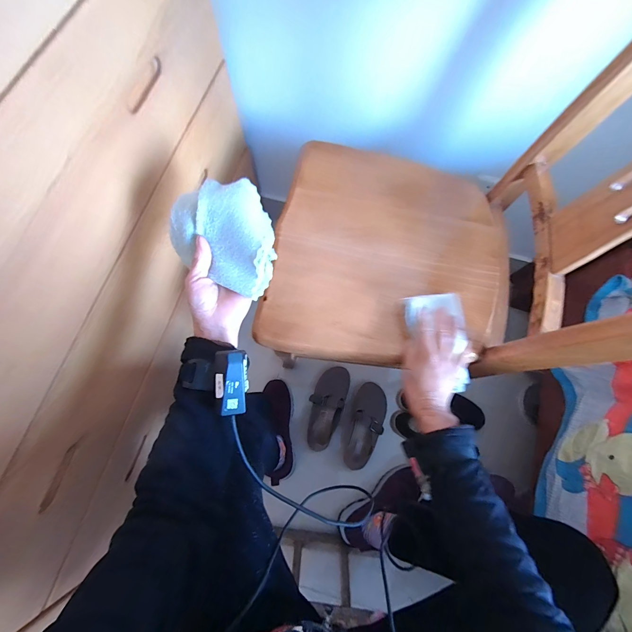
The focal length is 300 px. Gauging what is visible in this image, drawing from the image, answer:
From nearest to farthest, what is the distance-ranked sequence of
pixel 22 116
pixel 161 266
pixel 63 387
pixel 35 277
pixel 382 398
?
pixel 22 116
pixel 35 277
pixel 63 387
pixel 161 266
pixel 382 398

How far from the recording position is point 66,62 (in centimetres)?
29.3

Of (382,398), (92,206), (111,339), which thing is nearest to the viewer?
(92,206)

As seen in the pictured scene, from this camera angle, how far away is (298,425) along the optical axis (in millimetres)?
821

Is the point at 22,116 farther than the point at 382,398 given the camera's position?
No

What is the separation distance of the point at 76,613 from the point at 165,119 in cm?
55.3

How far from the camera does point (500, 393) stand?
2.829ft

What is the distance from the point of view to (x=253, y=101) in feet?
2.101

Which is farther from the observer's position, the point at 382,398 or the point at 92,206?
the point at 382,398

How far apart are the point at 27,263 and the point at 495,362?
0.595 m

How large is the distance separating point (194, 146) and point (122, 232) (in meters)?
0.216

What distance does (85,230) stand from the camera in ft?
1.151

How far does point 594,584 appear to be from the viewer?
1.325 feet

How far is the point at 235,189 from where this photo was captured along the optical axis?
35.7cm

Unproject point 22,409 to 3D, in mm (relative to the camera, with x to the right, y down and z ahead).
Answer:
(-336, 107, 343)

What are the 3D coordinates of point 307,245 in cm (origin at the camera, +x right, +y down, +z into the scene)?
(-1.4, -11.9, 50.4)

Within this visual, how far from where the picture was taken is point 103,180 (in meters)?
0.362

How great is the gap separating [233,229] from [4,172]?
20.0cm

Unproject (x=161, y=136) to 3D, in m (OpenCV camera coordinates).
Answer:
(-0.227, -0.263, 0.440)

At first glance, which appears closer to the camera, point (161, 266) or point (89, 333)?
point (89, 333)

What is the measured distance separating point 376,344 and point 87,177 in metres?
0.424

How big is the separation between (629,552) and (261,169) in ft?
3.254

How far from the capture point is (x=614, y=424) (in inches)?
18.81
